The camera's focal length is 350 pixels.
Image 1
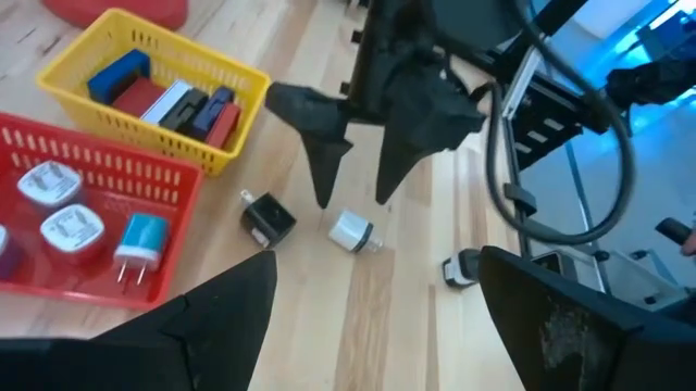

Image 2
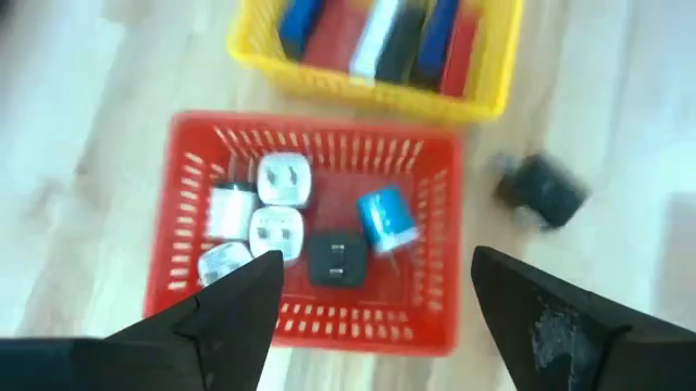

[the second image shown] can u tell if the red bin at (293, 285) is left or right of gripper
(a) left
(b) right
a
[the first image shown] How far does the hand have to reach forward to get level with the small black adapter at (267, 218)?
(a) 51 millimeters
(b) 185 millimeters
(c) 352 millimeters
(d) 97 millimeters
b
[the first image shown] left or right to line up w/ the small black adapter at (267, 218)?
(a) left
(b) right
a
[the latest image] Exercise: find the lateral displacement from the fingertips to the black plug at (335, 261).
Left: 18 millimeters.
